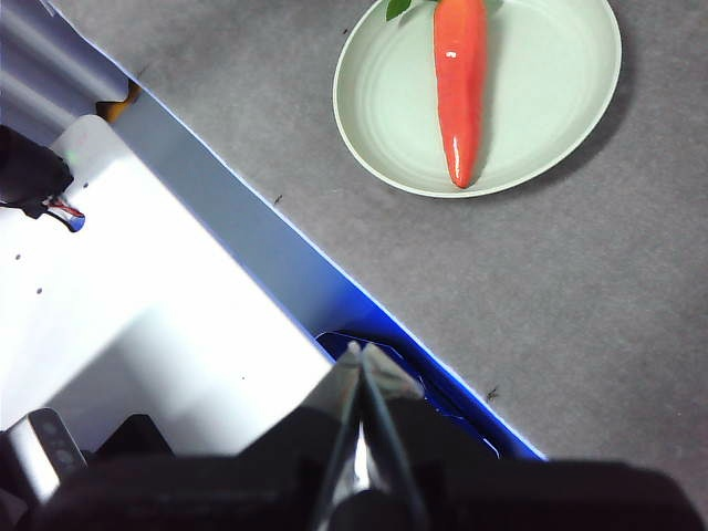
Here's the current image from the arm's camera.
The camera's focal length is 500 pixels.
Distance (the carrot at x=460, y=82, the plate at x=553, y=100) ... 67 mm
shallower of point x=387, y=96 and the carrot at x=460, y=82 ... The carrot at x=460, y=82
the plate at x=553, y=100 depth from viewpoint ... 346 mm
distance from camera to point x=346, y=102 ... 395 mm
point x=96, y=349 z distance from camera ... 411 mm
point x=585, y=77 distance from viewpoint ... 340 mm
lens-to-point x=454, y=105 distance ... 340 mm
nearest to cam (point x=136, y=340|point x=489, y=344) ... Point x=489, y=344
